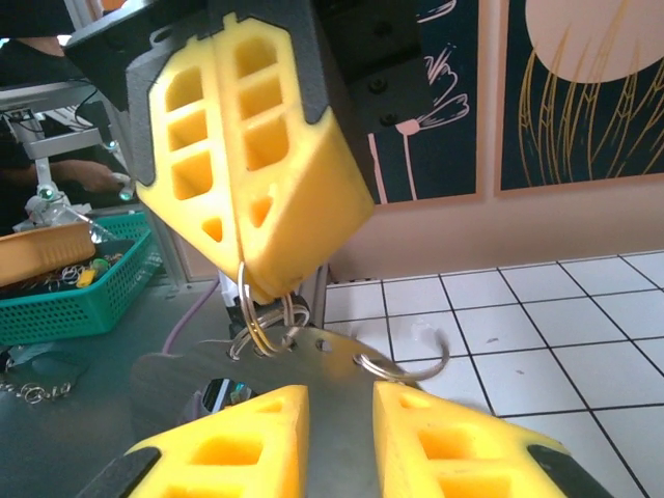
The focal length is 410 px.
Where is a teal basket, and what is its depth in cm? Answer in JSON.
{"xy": [90, 310], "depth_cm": 64.7}
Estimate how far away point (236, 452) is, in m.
0.072
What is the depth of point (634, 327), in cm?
53.3
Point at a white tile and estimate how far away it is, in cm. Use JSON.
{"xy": [524, 383], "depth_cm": 47.9}
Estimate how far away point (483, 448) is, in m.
0.066
